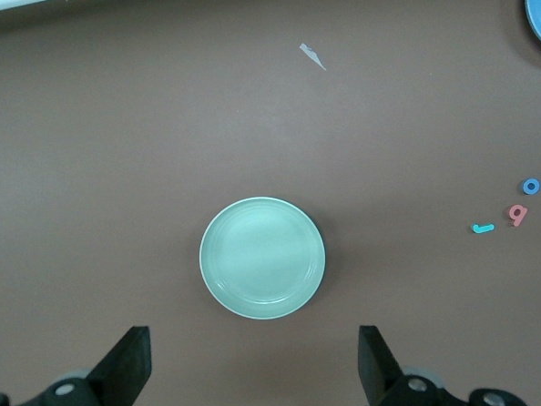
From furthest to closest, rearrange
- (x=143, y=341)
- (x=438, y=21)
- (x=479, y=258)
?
(x=479, y=258) → (x=438, y=21) → (x=143, y=341)

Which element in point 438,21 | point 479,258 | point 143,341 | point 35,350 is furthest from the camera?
point 35,350

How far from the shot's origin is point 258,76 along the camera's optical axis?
1.796ft

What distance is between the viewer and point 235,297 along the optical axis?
0.577 m

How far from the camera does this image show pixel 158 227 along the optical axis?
58.4cm

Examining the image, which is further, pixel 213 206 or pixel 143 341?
pixel 213 206

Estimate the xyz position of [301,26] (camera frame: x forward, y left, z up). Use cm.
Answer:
(53.5, -4.7, 27.0)

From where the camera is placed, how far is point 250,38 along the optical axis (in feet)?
1.777

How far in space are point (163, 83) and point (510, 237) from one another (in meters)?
0.603

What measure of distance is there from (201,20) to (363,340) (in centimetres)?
54.4

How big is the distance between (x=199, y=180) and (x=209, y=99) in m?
0.129

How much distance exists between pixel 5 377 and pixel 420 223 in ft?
2.496

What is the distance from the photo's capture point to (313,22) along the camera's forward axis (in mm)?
533

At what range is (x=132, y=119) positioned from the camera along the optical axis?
566 mm

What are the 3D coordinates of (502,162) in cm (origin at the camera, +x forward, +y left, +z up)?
(53.9, -36.2, 6.3)

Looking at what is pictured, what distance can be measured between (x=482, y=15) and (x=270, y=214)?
0.440m

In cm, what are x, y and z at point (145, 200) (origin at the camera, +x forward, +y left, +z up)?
(58.0, 20.5, 0.4)

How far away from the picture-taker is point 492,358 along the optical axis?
57.6 centimetres

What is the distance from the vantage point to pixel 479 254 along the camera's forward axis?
55.8 cm

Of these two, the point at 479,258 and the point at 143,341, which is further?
the point at 479,258

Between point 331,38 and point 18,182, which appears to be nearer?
point 331,38

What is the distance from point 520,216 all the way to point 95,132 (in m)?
0.691

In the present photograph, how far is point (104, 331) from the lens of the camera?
61.1 centimetres
